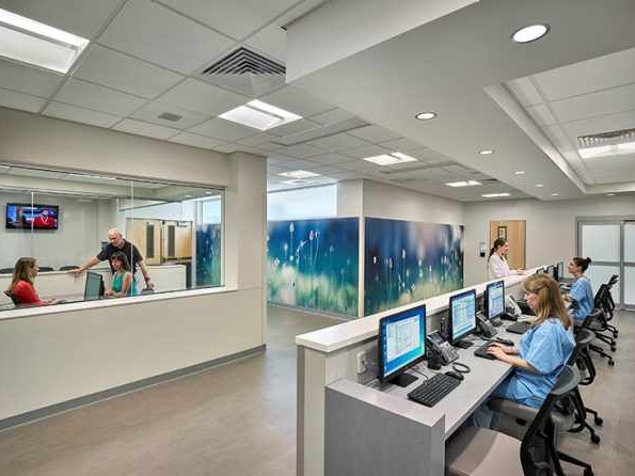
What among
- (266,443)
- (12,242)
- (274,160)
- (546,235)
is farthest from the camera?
(546,235)

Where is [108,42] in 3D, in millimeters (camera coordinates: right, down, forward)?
(-1266, -1185, 2073)

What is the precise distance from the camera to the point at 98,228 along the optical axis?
156 inches

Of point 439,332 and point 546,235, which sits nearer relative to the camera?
point 439,332

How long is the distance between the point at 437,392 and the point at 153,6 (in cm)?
257

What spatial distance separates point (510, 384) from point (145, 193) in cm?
418

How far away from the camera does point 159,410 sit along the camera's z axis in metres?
3.23

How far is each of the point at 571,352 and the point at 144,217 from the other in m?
4.42

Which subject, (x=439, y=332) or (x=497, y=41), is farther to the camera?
(x=439, y=332)

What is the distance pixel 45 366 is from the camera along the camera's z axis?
3119 millimetres

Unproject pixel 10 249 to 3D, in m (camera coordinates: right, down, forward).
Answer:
(-3.00, 0.11, 3.35)

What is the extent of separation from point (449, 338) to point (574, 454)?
1.25 m

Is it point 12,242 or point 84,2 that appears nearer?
point 84,2

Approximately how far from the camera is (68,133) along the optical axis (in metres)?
3.34

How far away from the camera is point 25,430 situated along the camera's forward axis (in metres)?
2.89

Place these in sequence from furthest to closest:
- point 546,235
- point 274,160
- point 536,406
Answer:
point 546,235 > point 274,160 > point 536,406

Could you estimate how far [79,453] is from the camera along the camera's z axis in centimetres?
259

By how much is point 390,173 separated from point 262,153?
8.36ft

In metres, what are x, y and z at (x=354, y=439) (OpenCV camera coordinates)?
(0.18, 0.97, 1.65)

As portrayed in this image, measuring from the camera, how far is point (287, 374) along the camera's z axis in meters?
4.10

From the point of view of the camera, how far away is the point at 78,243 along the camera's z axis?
12.7ft

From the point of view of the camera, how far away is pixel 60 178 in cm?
357

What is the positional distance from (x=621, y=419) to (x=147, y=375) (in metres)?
4.66
